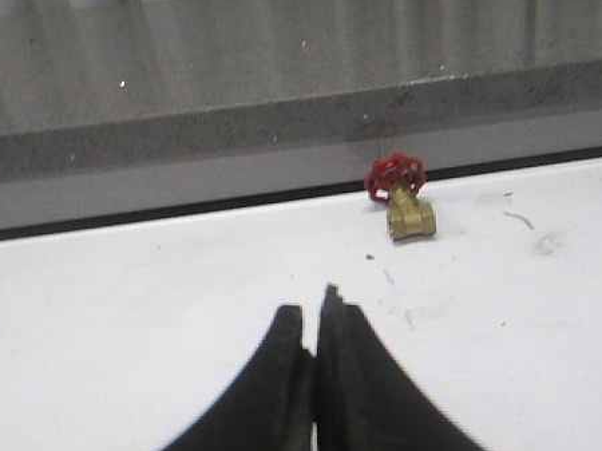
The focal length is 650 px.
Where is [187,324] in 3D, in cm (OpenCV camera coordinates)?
(-7.5, 6.6, 44.2)

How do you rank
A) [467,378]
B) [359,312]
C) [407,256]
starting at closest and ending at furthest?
[359,312] → [467,378] → [407,256]

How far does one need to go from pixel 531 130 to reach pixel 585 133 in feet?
0.170

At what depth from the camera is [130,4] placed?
111.7 centimetres

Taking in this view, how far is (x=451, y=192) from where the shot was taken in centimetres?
56.9

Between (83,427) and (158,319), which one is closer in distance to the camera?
(83,427)

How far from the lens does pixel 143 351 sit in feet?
1.382

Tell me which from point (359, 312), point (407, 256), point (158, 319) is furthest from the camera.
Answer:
point (407, 256)

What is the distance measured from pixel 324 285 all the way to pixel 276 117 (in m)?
0.164

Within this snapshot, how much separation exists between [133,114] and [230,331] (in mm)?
224

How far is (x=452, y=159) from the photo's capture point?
585mm

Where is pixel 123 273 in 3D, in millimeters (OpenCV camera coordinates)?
(-135, 36, 508)

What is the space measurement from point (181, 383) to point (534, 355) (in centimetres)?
20.4

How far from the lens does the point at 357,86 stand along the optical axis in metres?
0.557

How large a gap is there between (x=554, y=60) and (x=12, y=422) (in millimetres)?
487

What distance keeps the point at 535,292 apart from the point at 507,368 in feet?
0.260

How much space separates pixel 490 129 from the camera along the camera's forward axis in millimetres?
572

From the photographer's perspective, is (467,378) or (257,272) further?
(257,272)

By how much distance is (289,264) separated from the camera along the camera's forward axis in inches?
19.42

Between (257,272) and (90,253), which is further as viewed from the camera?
(90,253)

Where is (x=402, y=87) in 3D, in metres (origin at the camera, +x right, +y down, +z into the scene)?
(0.085, -0.116, 0.545)

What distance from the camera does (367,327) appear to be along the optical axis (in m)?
0.106

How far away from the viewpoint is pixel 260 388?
0.290 feet
